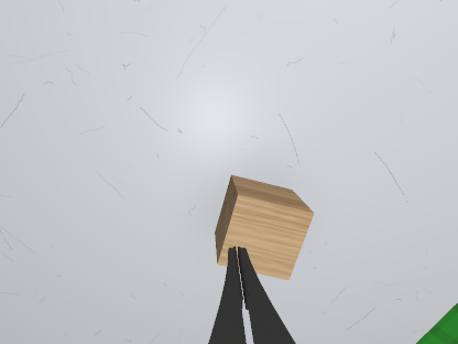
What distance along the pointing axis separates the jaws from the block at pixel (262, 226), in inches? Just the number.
1.6
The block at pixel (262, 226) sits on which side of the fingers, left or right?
right
